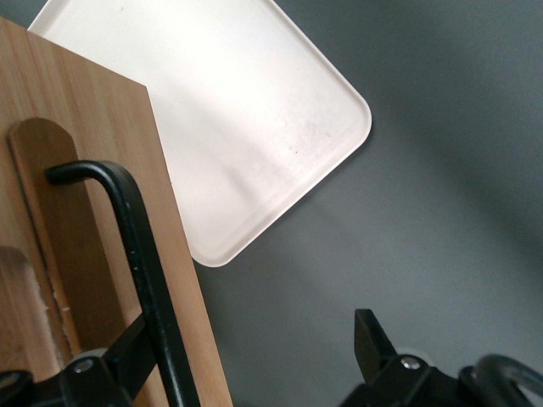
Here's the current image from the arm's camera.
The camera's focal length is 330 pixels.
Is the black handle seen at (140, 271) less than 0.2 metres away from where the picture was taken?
Yes.
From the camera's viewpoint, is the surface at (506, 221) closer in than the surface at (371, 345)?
No.
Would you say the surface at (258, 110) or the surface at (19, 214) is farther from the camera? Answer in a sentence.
Comparing how far the surface at (258, 110) and the surface at (19, 214) are from the camera, the farther is the surface at (258, 110).
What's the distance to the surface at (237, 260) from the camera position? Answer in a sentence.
The surface at (237, 260) appears at a camera distance of 0.403 metres.
